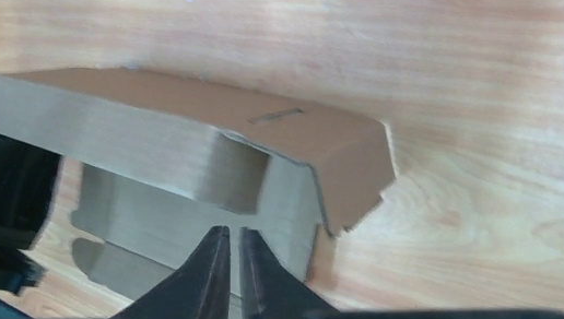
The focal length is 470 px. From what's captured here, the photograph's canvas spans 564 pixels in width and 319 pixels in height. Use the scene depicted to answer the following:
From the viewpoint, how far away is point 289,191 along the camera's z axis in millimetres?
232

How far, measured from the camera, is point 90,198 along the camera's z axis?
0.296 meters

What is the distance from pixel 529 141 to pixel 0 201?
0.752 feet

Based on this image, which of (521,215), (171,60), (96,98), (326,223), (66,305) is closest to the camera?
(326,223)

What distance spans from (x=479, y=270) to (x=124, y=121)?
155mm

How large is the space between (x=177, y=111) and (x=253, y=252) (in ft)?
0.223

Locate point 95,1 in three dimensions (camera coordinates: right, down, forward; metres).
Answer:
(-0.108, -0.091, 0.267)

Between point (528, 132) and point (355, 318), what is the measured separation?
0.174 meters

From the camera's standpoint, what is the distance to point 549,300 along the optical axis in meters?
0.191

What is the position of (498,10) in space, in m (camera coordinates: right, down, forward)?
(0.079, -0.054, 0.182)

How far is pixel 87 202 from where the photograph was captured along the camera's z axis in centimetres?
29.7

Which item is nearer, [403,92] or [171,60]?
[403,92]

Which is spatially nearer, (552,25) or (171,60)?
(552,25)

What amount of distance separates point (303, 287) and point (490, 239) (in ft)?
0.432

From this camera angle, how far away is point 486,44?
0.185 metres

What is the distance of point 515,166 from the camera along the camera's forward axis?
7.41 inches

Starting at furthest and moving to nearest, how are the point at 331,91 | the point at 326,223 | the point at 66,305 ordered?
the point at 66,305, the point at 331,91, the point at 326,223

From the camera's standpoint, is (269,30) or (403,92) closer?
(403,92)

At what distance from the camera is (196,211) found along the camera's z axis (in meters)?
0.259

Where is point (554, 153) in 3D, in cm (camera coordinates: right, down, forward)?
(10.0, -0.2, 18.2)

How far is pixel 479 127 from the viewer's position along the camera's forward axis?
0.627 feet

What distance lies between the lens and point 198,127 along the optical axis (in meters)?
0.151

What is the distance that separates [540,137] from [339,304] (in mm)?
115
